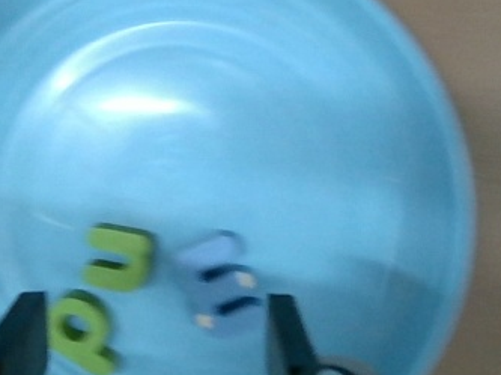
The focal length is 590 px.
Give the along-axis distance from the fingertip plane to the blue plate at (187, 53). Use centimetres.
Something like 5.6 centimetres.

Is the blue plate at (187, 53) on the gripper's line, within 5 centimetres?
No.

